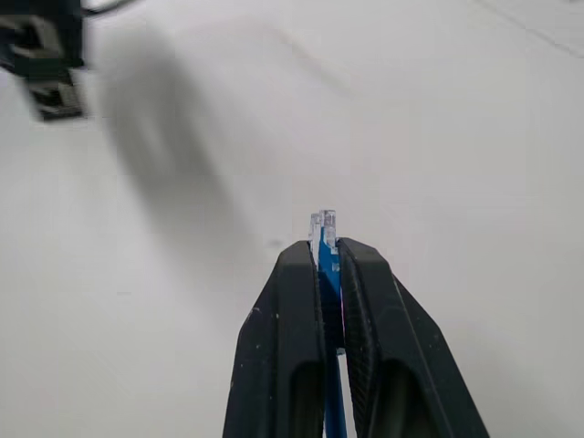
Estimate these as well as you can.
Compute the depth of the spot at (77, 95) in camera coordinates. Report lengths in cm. Approximately 16.3 cm
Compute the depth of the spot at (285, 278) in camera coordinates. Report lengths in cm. Approximately 7.4 cm
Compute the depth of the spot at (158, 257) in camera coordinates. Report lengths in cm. Approximately 18.1 cm
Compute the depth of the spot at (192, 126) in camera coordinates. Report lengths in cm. Approximately 23.1 cm
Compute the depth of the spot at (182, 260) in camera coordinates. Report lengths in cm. Approximately 17.9 cm
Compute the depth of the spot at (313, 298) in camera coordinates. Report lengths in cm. Approximately 6.9 cm
